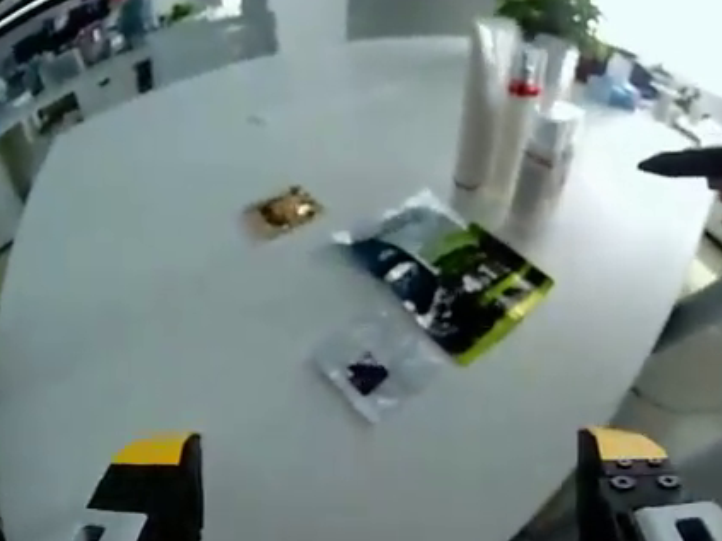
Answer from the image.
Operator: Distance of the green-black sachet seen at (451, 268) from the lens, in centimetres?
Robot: I'd say 28.0 cm.
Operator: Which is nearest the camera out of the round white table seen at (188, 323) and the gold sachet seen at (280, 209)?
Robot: The round white table sits closer.
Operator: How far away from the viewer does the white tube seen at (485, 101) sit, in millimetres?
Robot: The depth is 255 mm.
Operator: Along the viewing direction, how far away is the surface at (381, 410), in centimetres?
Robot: Around 20.6 cm.
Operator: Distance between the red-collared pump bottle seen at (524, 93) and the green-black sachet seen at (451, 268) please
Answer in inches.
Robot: Roughly 6.9 in in a straight line.
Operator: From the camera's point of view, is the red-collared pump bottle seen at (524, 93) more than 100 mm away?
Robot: yes
